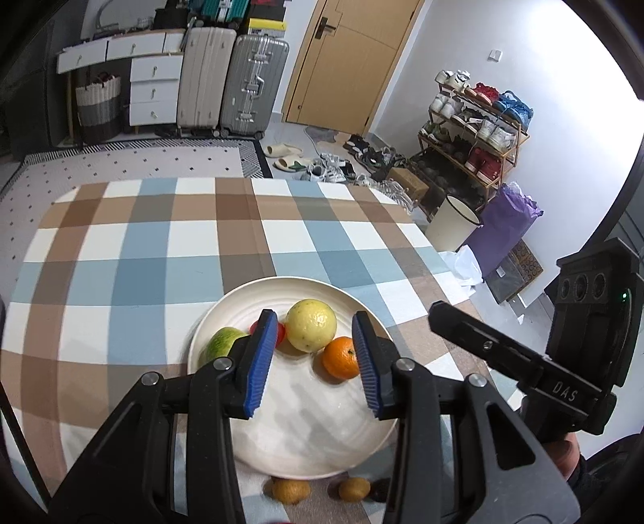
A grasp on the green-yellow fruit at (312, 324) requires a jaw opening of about 5 cm.
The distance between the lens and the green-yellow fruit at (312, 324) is 20 cm.
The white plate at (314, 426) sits 18 cm from the camera.
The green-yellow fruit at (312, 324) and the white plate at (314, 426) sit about 10 cm from each other.
